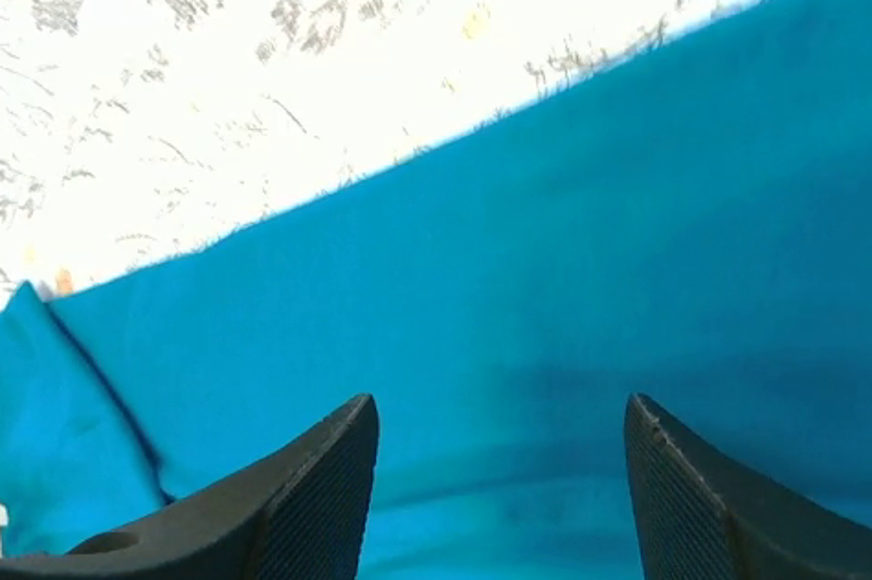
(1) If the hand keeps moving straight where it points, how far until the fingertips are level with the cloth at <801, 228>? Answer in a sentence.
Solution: Along where the gripper points, the separation between its tips and the cloth at <801, 228> is 2.7 cm.
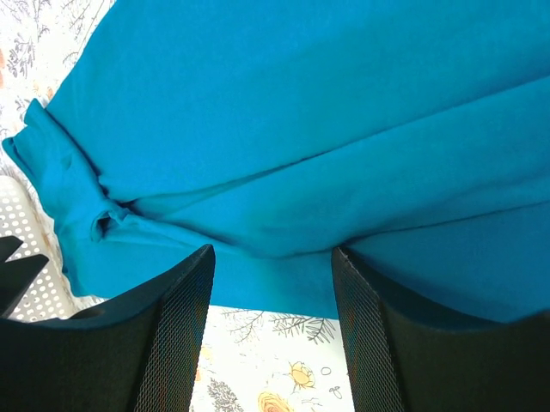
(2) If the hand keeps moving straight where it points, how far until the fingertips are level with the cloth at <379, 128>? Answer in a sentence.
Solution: Along where the gripper points, the separation between its tips and the cloth at <379, 128> is 1.9 cm.
